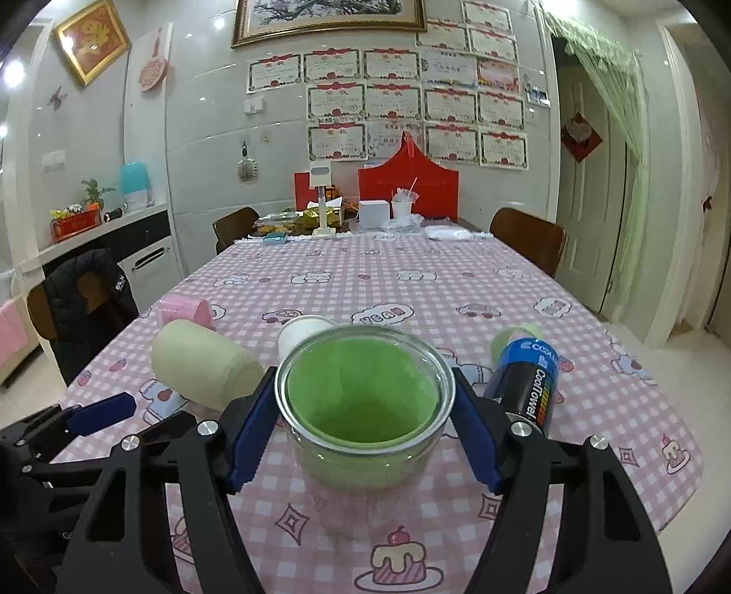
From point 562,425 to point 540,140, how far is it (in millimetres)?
1522

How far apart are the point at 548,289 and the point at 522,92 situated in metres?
1.260

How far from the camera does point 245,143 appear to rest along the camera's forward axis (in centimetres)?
119.0

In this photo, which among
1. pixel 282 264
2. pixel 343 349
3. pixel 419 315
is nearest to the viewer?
pixel 343 349

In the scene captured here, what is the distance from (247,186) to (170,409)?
1301mm

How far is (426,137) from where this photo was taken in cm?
118.9

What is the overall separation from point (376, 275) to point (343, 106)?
101.9 cm

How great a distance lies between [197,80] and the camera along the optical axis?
1.006 m

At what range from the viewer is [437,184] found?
3.586ft

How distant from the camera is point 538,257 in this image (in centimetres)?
75.3

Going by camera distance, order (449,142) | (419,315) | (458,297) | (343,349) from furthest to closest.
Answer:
(449,142)
(458,297)
(419,315)
(343,349)

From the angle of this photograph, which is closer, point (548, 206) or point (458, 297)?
point (458, 297)

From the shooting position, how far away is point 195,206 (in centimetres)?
132.0

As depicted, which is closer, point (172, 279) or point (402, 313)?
point (402, 313)

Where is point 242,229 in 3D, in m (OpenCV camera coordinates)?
(-0.467, -0.259, 1.012)

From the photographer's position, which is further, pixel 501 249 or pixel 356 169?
pixel 356 169

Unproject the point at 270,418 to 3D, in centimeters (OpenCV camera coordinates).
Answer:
(-3.6, 4.6, 9.8)

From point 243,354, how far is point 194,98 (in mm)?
1582

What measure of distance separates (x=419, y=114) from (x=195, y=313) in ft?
4.193

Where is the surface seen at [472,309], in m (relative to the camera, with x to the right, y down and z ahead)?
(0.168, 0.020, 0.433)

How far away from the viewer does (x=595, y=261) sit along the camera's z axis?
1.713 meters

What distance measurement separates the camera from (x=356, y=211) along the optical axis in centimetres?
120.3

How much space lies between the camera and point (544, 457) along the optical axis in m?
0.060
